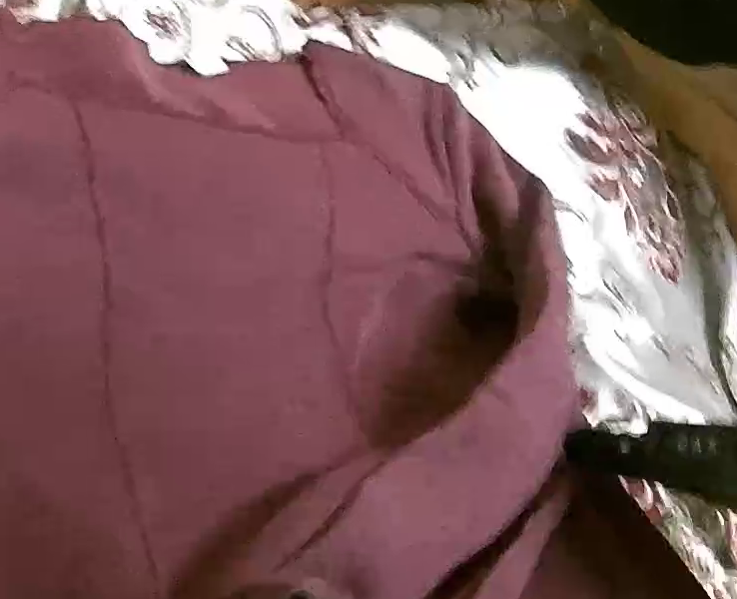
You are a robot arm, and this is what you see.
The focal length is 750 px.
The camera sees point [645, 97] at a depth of 25.3 in.
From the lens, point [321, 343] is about 13.5 in away.
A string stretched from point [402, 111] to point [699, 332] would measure 11.0 in.
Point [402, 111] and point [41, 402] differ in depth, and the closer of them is point [41, 402].
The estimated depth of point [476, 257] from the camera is 17.8 in.
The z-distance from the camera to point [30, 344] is 10.0 in.
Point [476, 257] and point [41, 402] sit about 11.2 in from each other.
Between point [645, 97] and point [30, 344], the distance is 22.9 in.
